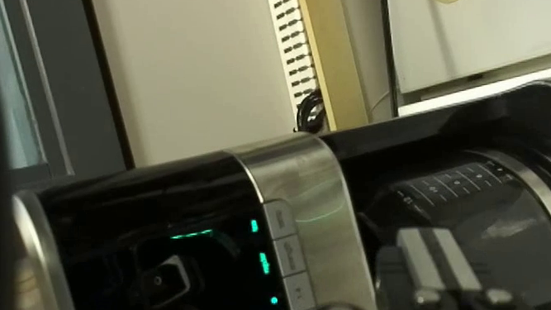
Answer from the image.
The coffee maker at (325, 189) sits 27.3 cm from the camera.
The surface at (217, 169) appears at a camera distance of 26.5 cm.
Of the surface at (44, 211) and the surface at (199, 36), nearest the camera position is the surface at (44, 211).
The depth of the surface at (318, 11) is 67.4 cm.
The distance from the camera to the surface at (277, 232) is 25.7 cm.
Seen from the camera, the surface at (40, 11) lies at a depth of 59.3 cm.
The surface at (201, 131) is at a depth of 66.0 cm.
